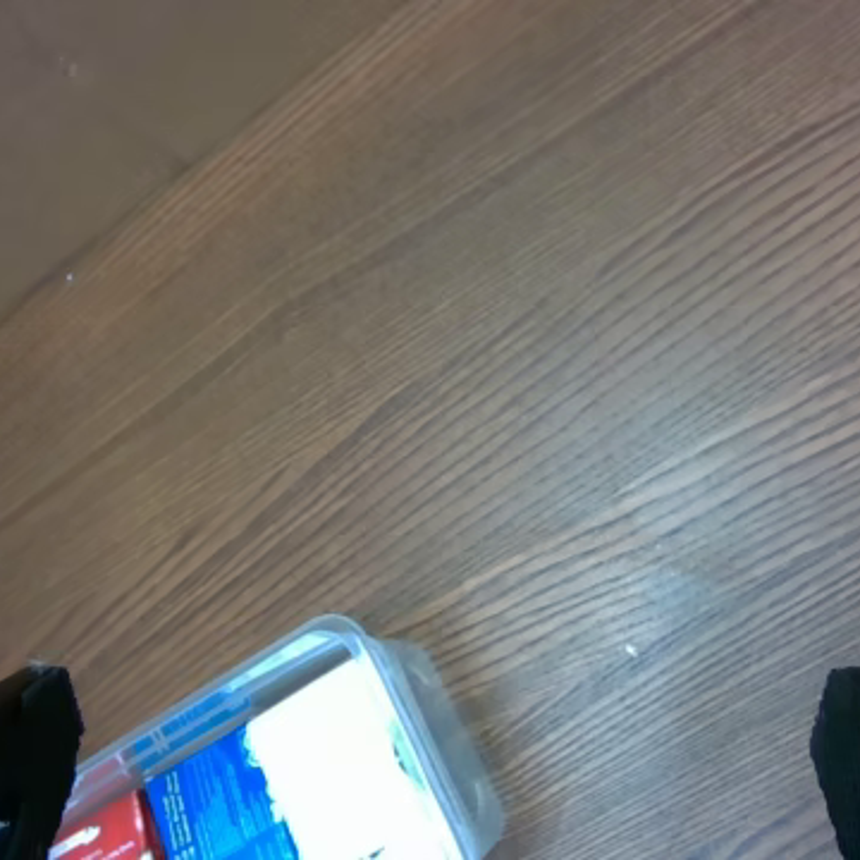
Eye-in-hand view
### How far forward along the tool axis does the container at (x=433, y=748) sit relative to the gripper's fingertips?
Around 21.0 cm to go.

### From the camera's perspective on the wrist, up or down to point at the container?
Shift down, then it points at the container.

